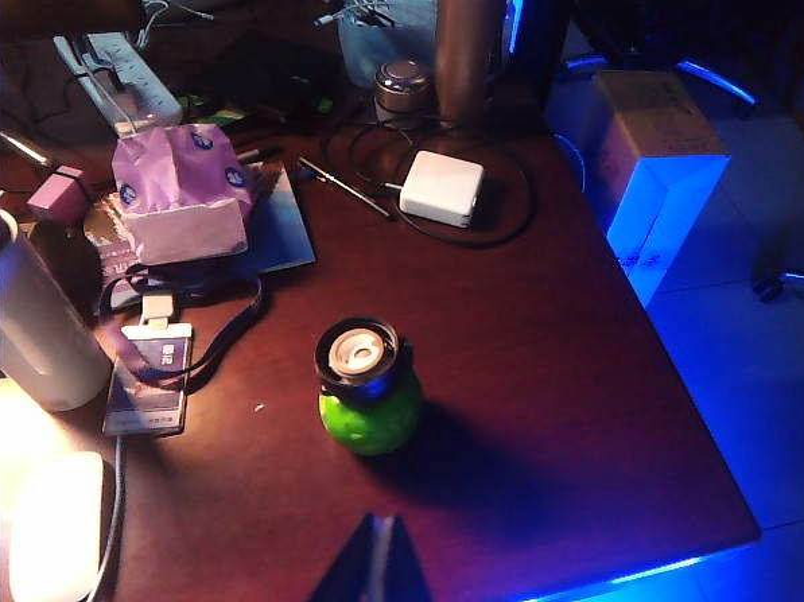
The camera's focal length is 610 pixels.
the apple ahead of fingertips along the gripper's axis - 285 millimetres
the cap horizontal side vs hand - left
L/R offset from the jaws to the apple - 44 millimetres left
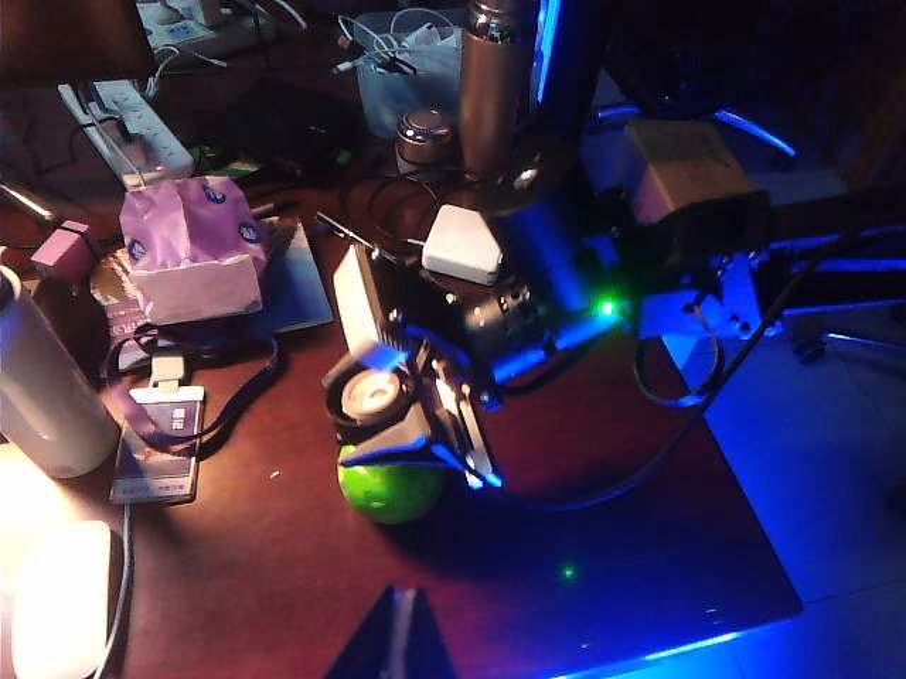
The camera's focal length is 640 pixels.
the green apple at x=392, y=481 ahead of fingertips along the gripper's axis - 287 millimetres
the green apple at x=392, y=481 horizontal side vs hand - left
